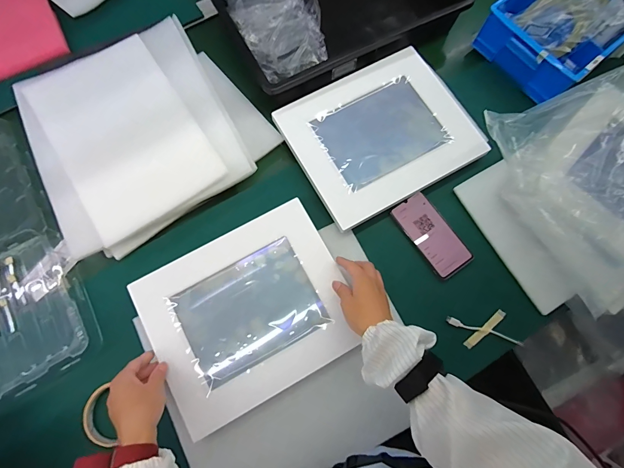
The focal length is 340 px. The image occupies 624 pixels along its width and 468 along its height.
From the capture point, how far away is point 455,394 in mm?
335

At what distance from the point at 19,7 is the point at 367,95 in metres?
0.70

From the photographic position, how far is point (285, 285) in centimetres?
52.4

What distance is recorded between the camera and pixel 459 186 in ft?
1.94

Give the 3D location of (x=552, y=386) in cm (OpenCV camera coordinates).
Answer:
(71.2, 44.9, 99.4)

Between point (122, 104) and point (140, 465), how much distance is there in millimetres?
532

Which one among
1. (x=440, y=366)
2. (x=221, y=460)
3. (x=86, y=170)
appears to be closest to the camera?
(x=440, y=366)

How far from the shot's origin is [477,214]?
61.2cm

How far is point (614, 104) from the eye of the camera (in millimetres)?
544

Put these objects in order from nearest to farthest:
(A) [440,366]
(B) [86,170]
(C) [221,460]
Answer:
(A) [440,366] → (C) [221,460] → (B) [86,170]

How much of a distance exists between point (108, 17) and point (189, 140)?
0.35 meters

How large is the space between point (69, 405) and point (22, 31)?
0.70 metres

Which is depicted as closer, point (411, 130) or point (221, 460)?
point (221, 460)

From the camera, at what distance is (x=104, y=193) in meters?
0.55

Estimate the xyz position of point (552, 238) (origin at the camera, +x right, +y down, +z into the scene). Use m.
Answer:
(0.362, 0.007, 0.506)

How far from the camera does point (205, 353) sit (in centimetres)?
49.9

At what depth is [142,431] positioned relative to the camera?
15.15 inches

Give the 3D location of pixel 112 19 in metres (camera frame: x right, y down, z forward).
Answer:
(-0.394, -0.424, 0.666)

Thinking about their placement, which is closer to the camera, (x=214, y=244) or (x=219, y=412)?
(x=219, y=412)

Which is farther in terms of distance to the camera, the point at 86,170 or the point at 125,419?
the point at 86,170

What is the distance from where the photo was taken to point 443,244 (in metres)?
0.57

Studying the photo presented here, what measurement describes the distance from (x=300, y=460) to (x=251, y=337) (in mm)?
189

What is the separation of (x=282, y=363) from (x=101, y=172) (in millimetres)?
428
